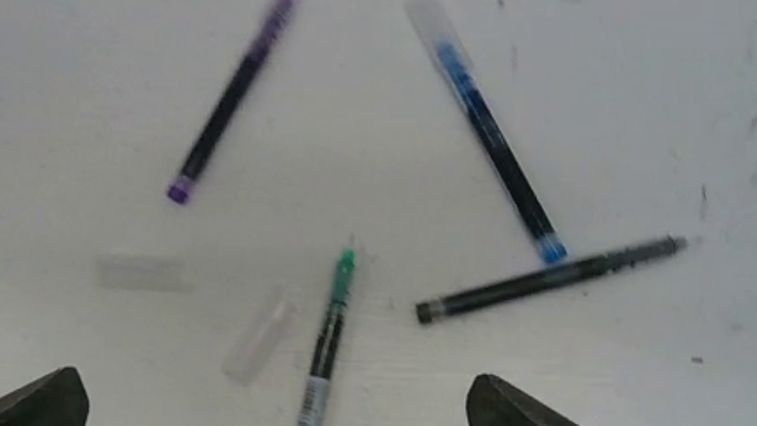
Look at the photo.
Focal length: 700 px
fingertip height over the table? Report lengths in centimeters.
15.2
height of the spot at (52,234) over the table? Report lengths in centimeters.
0.0
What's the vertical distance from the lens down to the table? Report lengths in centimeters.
30.0
